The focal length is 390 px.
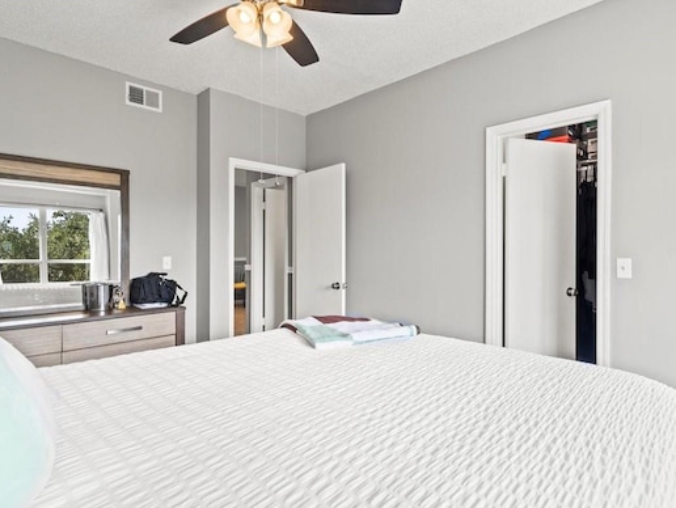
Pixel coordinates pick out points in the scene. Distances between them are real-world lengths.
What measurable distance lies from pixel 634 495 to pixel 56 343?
2.92 metres

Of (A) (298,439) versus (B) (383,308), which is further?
(B) (383,308)

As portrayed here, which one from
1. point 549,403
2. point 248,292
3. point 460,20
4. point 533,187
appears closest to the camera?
point 549,403

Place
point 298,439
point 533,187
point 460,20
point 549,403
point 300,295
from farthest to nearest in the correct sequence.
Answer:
point 300,295 > point 533,187 > point 460,20 > point 549,403 > point 298,439

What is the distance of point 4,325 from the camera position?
2432 millimetres

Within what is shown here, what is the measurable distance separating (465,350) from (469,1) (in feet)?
6.30

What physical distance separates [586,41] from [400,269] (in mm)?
1911

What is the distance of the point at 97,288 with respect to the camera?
2942 mm

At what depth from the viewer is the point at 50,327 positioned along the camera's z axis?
8.13 ft

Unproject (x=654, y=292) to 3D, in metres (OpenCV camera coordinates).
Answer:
(1.66, 0.20, 2.03)

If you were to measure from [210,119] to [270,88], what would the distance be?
585mm

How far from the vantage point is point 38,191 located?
112 inches

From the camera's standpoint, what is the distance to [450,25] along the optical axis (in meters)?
2.46

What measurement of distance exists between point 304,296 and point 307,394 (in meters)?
2.76

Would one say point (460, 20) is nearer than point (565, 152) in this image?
Yes

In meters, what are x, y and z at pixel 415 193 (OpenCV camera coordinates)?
(0.63, -0.48, 3.15)

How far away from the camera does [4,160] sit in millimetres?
2683

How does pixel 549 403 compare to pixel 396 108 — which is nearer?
pixel 549 403

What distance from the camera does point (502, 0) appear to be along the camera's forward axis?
2.21m

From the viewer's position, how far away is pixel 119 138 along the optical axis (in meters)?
3.17

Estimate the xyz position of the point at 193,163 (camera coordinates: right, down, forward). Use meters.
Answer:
(-1.29, -0.81, 3.58)

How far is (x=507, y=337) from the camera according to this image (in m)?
2.68

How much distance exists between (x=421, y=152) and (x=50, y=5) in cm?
252
